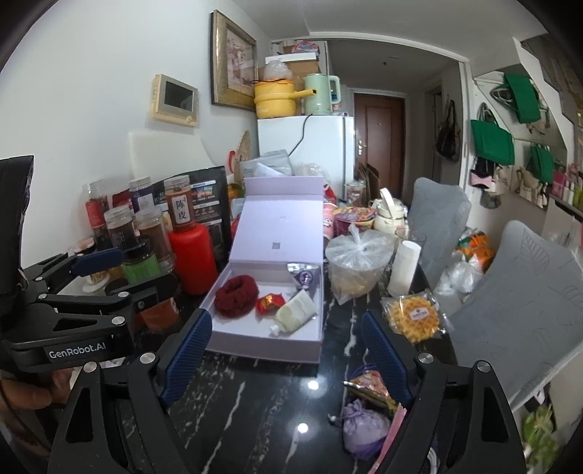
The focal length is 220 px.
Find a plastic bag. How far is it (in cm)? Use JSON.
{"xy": [359, 261], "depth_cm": 43.7}
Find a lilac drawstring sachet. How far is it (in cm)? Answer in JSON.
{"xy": [363, 425], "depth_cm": 20.0}
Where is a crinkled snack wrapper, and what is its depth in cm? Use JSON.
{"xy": [368, 387], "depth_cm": 23.8}
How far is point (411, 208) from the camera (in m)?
0.905
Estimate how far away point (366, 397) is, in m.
0.229
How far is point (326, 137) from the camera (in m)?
1.031
